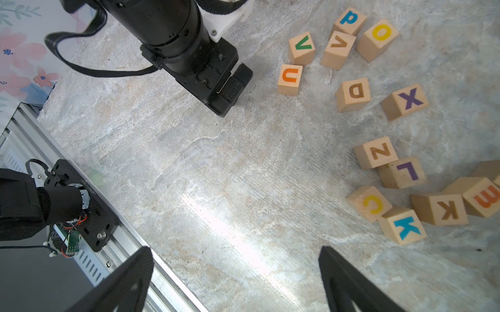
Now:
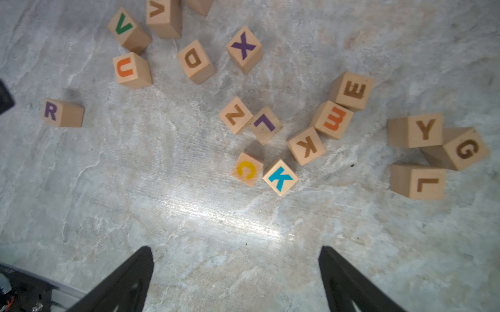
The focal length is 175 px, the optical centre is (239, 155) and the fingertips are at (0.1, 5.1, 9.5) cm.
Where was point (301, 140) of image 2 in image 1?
[443, 201]
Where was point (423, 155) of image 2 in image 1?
out of view
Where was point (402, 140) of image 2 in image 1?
out of view
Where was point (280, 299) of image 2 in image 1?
out of view
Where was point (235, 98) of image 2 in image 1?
[384, 137]
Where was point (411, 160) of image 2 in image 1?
out of view
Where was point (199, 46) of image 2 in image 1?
[367, 83]
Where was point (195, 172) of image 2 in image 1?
[304, 184]
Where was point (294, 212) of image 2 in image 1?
[394, 267]
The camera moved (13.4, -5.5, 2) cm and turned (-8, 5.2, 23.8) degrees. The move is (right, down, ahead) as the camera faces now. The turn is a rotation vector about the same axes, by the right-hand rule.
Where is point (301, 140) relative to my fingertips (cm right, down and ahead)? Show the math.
In image 1: (443, 201)
Lens distortion: small
Corrected for the turn = (443, 201) rotated by (8, -5.2, -23.8) degrees = (407, 98)
Disparity in x = 407 - 301 = 106 px
Pixels from centre = 407 - 239 = 168 px
Depth = (focal length * move right - pixels from centre * move ahead) / disparity = (175 * 13.4 - 168 * 2) / 106 = (2345 - 336) / 106 = 2009 / 106 = 19.0 cm
Right of the camera = (x - centre x) * depth / focal length = (301 - 239) * 19.0 / 175 = 6.7 cm
Down from the camera = (y - centre y) * depth / focal length = (140 - 155) * 19.0 / 175 = -1.6 cm
Offset = (right, down, depth) - fingertips = (6.7, -1.6, 19.0) - (0.1, 5.1, 9.5) = (6.6, -6.7, 9.5) cm
Between the fingers? no
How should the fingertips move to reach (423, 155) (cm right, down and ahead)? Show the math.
In image 1: out of view, so can't triangulate
Depth: about 20.1 cm
Right of the camera = (x - centre x) * depth / focal length = (423 - 239) * 20.1 / 175 = 21.1 cm
Down from the camera = (y - centre y) * depth / focal length = (155 - 155) * 20.1 / 175 = 0.0 cm
Offset = (right, down, depth) - fingertips = (21.1, 0.0, 20.1) - (0.1, 5.1, 9.5) = (21.0, -5.1, 10.6) cm
Between the fingers? no
